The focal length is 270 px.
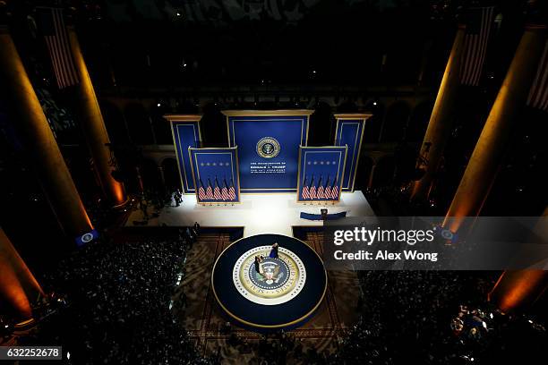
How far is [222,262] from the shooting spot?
36.7ft

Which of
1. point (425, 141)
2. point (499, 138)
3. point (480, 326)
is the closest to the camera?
point (480, 326)

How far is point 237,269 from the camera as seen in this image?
10859mm

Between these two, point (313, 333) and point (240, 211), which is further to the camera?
point (240, 211)

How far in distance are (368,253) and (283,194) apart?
629 cm

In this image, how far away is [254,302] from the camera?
9.69 metres

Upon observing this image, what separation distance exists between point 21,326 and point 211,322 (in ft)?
20.9

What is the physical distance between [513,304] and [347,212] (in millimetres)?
7591

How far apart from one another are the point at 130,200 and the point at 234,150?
7079 millimetres

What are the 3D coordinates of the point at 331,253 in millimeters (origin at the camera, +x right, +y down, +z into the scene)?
(2732, 3368, 12727)

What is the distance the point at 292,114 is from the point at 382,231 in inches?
287

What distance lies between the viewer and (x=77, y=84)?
40.0ft

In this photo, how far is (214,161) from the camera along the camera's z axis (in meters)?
14.7

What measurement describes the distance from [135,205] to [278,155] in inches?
341

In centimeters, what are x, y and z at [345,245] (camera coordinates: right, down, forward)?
(344, 305, 1298)

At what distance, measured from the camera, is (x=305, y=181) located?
15.4m

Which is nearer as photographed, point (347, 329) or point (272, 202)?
point (347, 329)

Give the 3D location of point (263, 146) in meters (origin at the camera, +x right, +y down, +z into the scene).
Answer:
(-0.57, -2.00, 14.86)

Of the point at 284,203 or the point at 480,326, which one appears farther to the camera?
the point at 284,203

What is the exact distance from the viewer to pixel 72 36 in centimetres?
1174

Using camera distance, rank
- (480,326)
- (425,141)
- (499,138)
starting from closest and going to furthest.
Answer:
(480,326) → (499,138) → (425,141)

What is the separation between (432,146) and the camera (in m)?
14.1

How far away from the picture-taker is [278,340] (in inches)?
353
